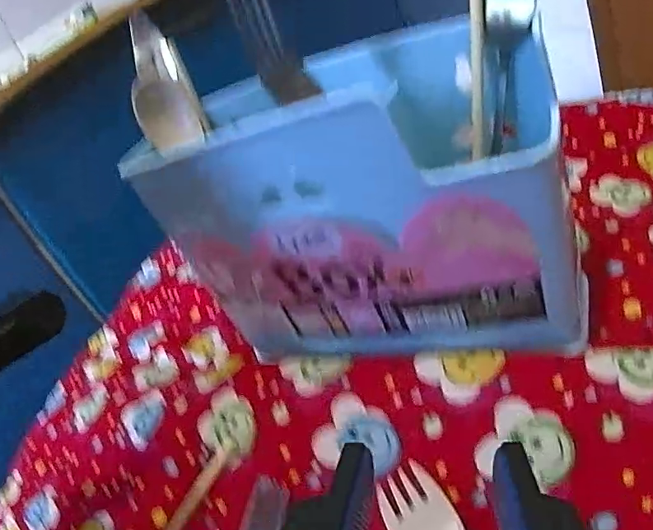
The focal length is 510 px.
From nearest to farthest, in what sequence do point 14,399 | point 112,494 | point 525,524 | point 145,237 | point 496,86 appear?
point 525,524
point 496,86
point 112,494
point 14,399
point 145,237

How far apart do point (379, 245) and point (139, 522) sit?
197 millimetres

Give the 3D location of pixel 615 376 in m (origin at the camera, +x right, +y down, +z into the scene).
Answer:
(0.110, 0.041, 0.167)

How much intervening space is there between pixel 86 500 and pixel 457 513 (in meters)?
0.233

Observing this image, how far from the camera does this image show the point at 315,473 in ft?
0.684

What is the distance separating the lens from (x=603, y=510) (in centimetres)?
13.9

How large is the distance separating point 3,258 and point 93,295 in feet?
0.488

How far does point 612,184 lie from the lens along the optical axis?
278 mm

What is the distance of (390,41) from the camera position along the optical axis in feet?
0.656

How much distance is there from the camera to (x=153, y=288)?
44.3 centimetres

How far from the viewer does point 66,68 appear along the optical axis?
0.580 meters

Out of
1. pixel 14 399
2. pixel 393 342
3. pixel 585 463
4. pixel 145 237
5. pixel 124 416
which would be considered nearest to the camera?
pixel 585 463

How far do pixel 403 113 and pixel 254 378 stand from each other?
0.152 metres

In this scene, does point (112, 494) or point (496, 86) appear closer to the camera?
point (496, 86)

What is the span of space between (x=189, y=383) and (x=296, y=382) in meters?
0.083

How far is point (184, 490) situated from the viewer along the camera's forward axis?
9.51 inches

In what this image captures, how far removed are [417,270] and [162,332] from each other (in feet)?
0.823

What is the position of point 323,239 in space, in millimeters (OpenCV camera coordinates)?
(-1, -10, 200)

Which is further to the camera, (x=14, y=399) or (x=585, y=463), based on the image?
(x=14, y=399)

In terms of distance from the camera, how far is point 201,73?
73.4cm

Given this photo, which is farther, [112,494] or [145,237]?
[145,237]

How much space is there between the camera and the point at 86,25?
96.1 cm

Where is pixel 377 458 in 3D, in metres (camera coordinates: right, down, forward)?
(0.020, 0.082, 0.202)
